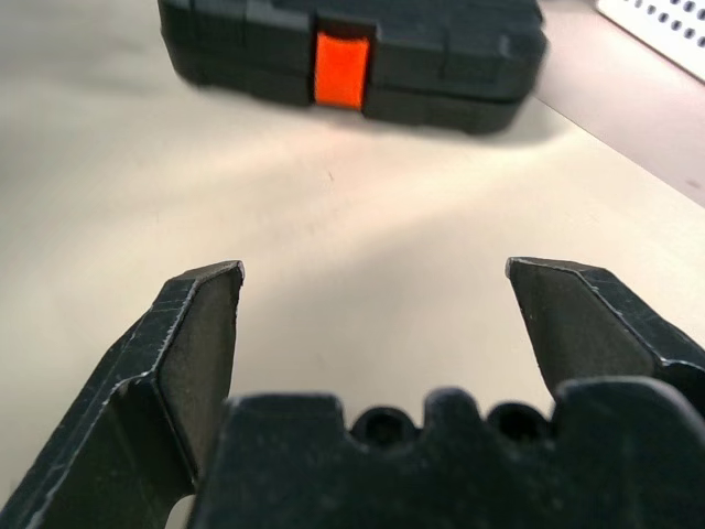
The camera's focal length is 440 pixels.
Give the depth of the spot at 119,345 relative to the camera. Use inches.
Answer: 2.5 inches
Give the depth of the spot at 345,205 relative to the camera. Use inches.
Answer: 8.4 inches
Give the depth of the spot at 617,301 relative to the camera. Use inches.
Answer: 2.7 inches
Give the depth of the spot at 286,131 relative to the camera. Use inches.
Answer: 9.7 inches
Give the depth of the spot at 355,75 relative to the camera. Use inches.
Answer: 8.8 inches
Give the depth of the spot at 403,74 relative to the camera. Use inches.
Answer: 8.8 inches
